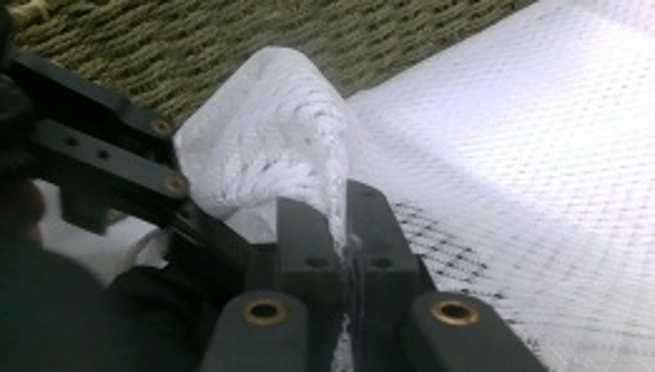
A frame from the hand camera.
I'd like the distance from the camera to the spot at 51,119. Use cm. 16.8 centimetres
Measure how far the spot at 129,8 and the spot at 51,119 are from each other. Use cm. 9.4 centimetres
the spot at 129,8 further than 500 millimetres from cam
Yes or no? No
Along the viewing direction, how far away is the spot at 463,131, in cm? 29.6 centimetres
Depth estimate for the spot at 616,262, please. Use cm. 22.7 centimetres
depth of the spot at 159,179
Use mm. 160 millimetres
